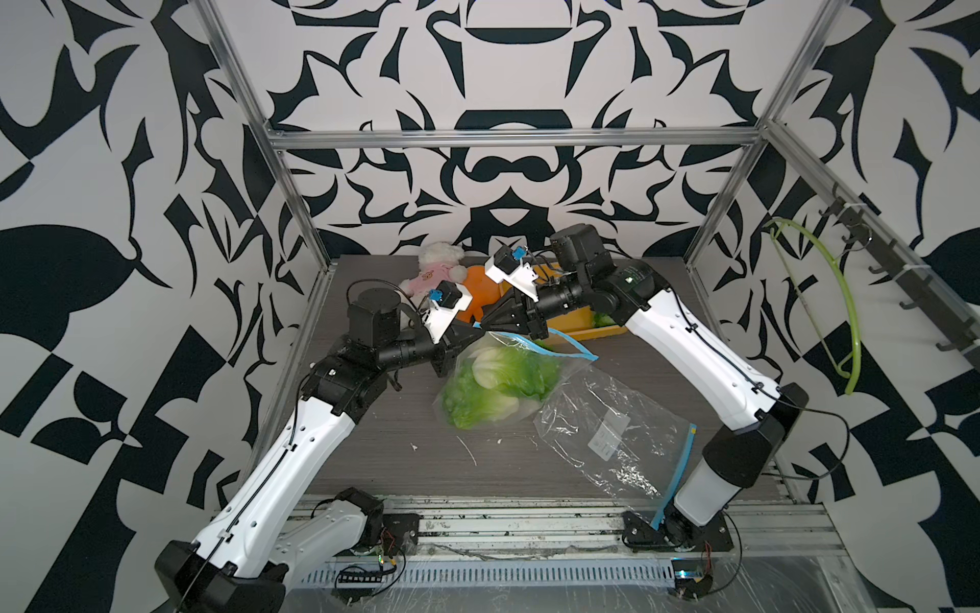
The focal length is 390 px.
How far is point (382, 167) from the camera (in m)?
1.023
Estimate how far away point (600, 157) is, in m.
1.014
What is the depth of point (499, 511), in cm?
77.9
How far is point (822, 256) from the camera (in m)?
0.741
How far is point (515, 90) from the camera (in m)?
0.891
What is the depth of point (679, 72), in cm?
86.0
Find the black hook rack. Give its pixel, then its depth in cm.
(924, 291), 56.1 cm
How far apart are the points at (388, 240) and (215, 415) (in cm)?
64.8
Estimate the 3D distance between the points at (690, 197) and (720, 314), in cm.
35.8
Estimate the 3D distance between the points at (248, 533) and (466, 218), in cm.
90.9
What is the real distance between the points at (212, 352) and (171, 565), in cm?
51.4
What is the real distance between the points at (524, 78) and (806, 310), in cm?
77.6
